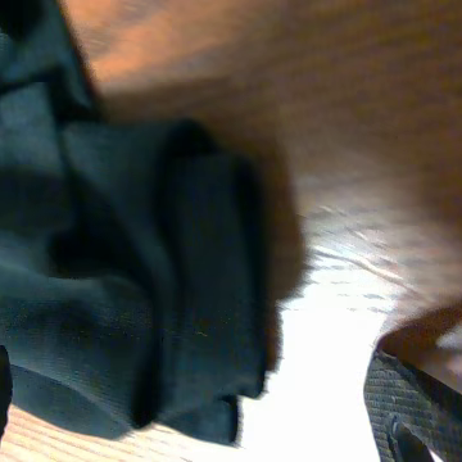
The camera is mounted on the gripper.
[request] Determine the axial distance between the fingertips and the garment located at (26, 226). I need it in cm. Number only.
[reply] 3.9
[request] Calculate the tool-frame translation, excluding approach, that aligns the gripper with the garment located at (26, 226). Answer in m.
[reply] 0.048 to the left and 0.021 up
